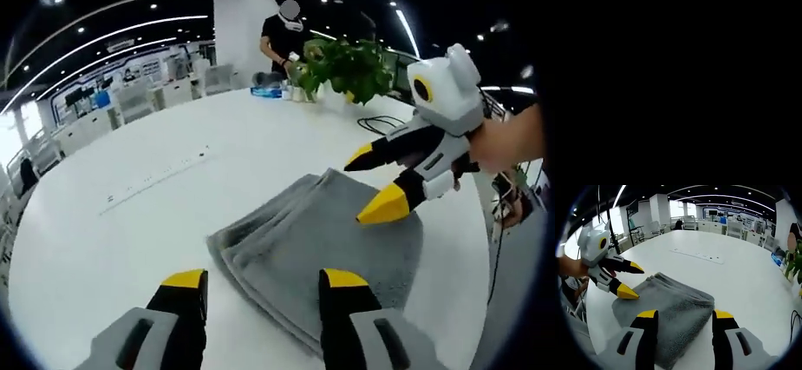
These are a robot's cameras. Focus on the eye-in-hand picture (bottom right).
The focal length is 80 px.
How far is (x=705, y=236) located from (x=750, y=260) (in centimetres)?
45.7

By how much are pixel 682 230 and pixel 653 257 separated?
0.807m

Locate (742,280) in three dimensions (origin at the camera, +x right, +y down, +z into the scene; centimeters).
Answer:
(20.7, 1.8, 22.5)

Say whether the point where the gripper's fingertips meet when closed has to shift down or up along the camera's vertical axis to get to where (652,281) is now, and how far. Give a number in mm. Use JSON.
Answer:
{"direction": "up", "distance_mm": 35}

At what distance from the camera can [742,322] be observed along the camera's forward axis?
12.5 cm

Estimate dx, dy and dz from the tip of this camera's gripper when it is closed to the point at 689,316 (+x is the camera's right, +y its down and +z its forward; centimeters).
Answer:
(0.1, 2.1, 0.8)

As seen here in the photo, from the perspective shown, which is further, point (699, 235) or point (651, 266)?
point (699, 235)

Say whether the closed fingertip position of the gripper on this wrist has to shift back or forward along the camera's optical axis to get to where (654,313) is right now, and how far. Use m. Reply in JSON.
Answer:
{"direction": "back", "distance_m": 0.035}

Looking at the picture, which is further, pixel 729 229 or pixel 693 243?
pixel 729 229

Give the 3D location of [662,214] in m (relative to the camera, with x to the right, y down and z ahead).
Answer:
(-1.168, -3.538, 3.659)

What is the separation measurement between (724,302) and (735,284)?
8.2 centimetres

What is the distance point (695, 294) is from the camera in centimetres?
18.0

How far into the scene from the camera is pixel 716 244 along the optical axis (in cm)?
47.9

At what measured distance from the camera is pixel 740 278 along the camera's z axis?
23.2cm

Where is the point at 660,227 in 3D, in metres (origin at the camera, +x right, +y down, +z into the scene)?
(-1.058, -2.253, 3.269)

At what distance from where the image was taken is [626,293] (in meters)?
0.148

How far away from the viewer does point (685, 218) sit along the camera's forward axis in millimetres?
2576

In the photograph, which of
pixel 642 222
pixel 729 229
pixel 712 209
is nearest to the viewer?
pixel 729 229

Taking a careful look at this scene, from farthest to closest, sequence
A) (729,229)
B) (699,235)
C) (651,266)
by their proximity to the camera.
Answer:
(729,229), (699,235), (651,266)

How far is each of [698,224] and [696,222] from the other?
0.582 ft

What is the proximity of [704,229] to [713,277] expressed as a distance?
9.139ft

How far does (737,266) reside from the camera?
0.287 meters

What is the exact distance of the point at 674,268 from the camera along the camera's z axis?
0.993 ft

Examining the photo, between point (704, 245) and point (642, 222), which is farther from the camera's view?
point (642, 222)

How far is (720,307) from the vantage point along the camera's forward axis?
16.8cm

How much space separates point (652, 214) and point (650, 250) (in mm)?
4858

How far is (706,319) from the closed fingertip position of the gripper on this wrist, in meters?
0.046
